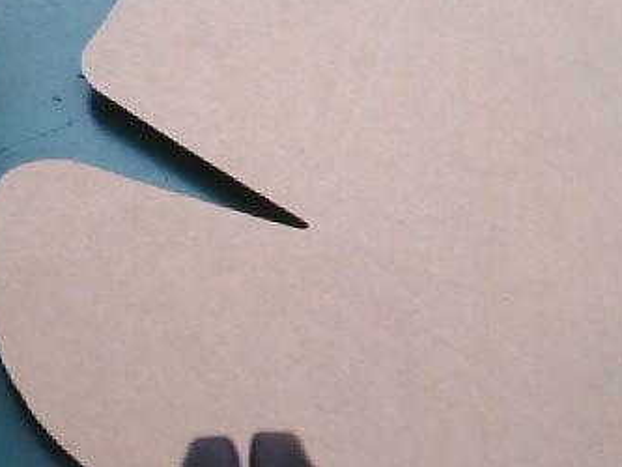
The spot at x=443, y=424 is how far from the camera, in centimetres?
23.2 cm
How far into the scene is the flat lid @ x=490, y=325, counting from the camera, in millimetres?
248 mm
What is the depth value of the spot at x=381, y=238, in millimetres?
259 mm
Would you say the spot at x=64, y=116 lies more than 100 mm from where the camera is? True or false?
true
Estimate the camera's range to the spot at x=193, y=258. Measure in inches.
9.7 in
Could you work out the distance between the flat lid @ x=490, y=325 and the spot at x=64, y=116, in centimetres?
13.7 cm
